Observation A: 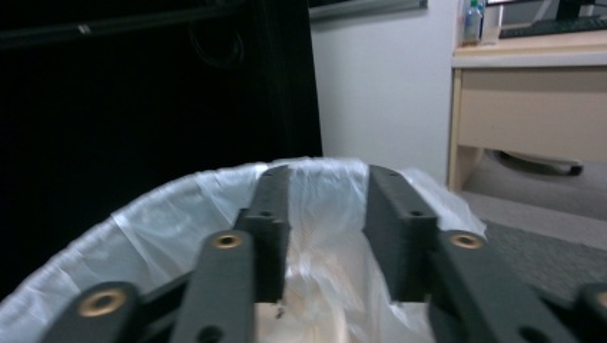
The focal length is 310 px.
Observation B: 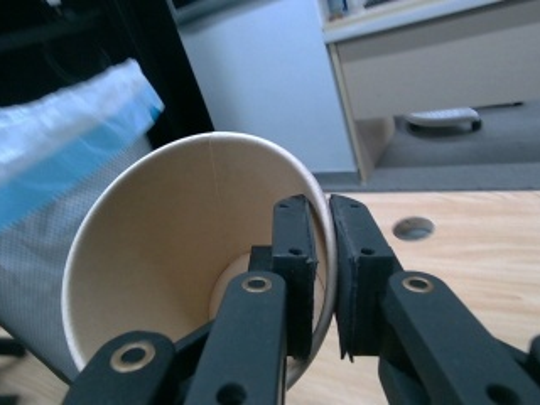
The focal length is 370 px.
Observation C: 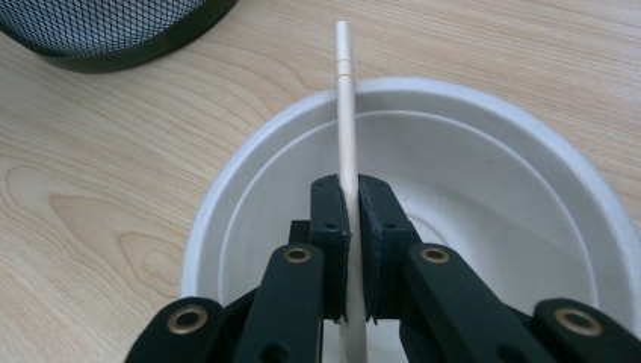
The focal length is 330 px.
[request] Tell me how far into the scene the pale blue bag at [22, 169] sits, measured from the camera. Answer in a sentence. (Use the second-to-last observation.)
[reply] The pale blue bag at [22, 169] lies at roughly 237 millimetres from the camera.
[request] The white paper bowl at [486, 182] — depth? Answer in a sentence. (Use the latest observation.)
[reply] The image puts the white paper bowl at [486, 182] at a depth of 126 millimetres.
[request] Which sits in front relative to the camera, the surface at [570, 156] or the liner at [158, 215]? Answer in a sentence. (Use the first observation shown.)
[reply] In the comparison between the surface at [570, 156] and the liner at [158, 215], the closer to the camera is the liner at [158, 215].
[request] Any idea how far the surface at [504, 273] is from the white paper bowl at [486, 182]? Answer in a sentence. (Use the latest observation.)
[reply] In the real scene, the surface at [504, 273] and the white paper bowl at [486, 182] are separated by 34 millimetres, point to point.
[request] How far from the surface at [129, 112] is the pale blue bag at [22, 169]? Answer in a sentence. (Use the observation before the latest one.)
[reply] Between the pale blue bag at [22, 169] and the surface at [129, 112], the distance is 91 millimetres.
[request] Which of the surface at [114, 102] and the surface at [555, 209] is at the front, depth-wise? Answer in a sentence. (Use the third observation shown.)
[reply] Of the surface at [114, 102] and the surface at [555, 209], the camera is closer to the surface at [555, 209].
